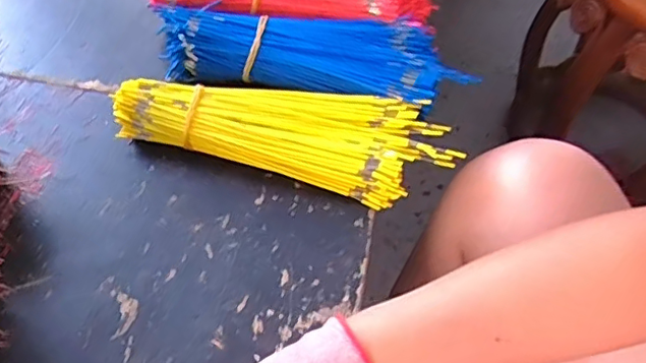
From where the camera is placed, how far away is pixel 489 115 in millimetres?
1275

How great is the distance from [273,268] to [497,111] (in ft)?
3.119

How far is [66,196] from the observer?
46.6 cm

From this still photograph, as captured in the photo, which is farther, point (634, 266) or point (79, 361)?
point (79, 361)

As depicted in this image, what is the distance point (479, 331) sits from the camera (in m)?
0.322

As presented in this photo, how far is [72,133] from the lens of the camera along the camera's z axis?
0.500 metres

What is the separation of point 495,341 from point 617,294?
2.45 inches

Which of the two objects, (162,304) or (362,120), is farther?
(362,120)

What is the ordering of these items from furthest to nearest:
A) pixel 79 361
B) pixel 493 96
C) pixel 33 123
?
pixel 493 96
pixel 33 123
pixel 79 361

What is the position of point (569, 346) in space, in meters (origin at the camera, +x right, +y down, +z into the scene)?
(0.126, 0.087, 0.330)

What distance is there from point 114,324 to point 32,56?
304 mm

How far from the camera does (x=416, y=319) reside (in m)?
0.320

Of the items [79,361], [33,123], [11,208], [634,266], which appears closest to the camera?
[634,266]

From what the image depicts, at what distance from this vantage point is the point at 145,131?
1.556ft

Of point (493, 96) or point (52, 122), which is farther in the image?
point (493, 96)

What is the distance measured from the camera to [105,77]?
0.543 m

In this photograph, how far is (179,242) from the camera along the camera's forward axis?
0.449 m

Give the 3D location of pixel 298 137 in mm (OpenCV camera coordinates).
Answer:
(-22, -35, 472)

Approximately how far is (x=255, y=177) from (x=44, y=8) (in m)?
0.322

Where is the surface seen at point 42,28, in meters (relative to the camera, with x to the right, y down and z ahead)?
(-0.291, -0.159, 0.576)

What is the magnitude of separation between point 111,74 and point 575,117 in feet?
3.266

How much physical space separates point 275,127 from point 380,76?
0.099m

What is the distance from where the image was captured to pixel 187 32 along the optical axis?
20.05 inches
